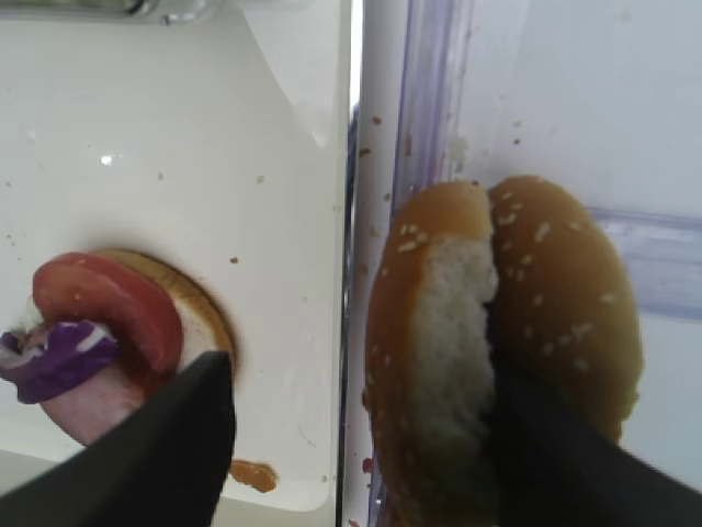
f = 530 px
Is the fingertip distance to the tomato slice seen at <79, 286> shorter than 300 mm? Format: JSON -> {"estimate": true}
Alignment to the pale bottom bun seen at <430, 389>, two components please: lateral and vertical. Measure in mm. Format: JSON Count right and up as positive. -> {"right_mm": 14, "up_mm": 16}
